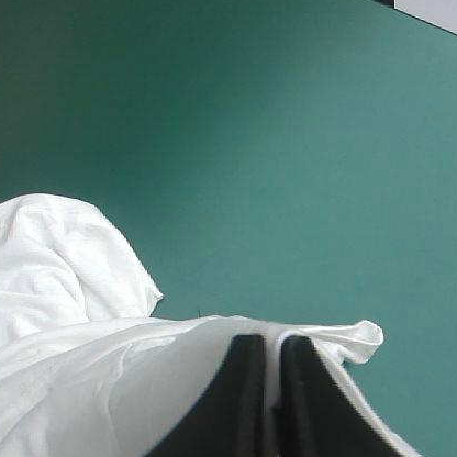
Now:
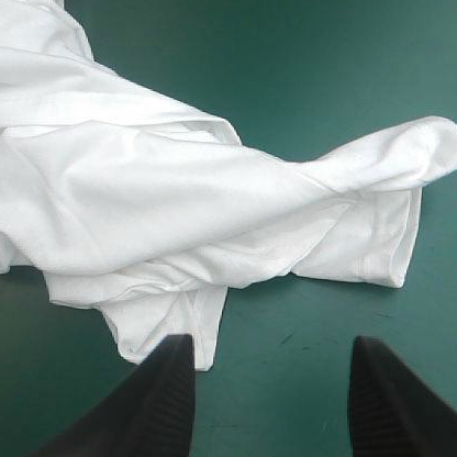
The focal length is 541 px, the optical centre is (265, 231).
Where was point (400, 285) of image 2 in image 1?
hidden
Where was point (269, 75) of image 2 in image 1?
[131, 216]
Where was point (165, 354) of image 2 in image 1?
on the gripper
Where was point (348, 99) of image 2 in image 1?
[201, 241]
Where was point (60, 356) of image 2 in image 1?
out of view
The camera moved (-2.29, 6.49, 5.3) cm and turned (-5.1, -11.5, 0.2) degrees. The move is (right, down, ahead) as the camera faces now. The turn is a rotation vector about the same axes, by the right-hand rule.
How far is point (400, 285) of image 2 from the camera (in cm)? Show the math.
In image 1: hidden, so can't triangulate
Estimated depth ≈ 35.1 cm
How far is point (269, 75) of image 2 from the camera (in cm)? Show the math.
In image 1: (131, 216)
Lens distortion: small
Without the rotation = (131, 216) rotated by (5.1, 11.5, -0.2) degrees = (242, 169)
Parallax in y = 169 - 75 = 94 px
Pixels from centre = 169 - 231 = -62 px
Depth = (focal length · move down - pixels from centre · move ahead) / parallax = (541 · 6.49 - (-62) · 5.3) / 94 = (3511.09 - (-328.6)) / 94 = 3839.69 / 94 = 40.8 cm
